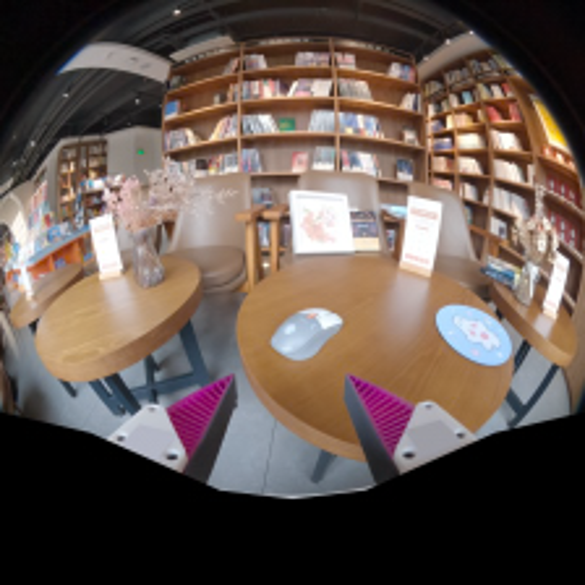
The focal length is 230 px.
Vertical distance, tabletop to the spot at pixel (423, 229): 5.1 in
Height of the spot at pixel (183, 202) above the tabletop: 7.9 in
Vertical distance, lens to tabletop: 9.3 in
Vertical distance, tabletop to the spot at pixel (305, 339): 1.1 in
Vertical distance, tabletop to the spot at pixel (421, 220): 6.1 in
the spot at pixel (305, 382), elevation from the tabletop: 0.0 in
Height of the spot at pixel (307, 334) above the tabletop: 1.2 in
